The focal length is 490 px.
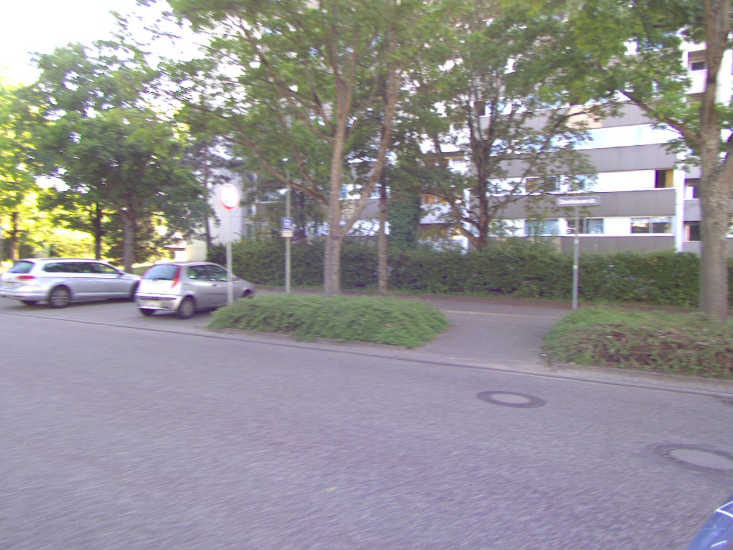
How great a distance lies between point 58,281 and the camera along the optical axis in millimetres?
14243

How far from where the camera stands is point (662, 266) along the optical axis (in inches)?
651

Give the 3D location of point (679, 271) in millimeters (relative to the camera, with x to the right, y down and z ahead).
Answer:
(9947, -115, 16447)

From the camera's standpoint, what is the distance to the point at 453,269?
62.7ft

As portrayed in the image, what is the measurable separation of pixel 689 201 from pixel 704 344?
3430 cm

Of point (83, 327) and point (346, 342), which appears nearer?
point (346, 342)

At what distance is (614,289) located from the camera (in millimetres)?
17035

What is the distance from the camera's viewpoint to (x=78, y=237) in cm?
3796

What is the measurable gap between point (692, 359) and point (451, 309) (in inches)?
312

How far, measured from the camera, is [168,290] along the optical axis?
12419mm

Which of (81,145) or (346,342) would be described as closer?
(346,342)

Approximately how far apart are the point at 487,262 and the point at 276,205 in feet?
36.0

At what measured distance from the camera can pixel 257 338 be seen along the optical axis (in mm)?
9910

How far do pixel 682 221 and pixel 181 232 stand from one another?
116ft

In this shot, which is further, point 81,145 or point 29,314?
point 81,145

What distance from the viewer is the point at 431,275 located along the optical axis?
19.4 m

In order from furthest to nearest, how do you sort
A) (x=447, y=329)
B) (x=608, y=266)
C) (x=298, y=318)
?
1. (x=608, y=266)
2. (x=447, y=329)
3. (x=298, y=318)

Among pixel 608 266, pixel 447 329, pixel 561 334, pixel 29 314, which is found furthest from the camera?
pixel 608 266

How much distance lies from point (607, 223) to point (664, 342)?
96.4 ft

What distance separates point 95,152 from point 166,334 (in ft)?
35.8

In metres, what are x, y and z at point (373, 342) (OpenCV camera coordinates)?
(0.12, 1.22, 9.38)

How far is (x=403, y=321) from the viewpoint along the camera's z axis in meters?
9.81

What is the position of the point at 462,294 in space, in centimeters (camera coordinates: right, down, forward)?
(349, 69, 1836)
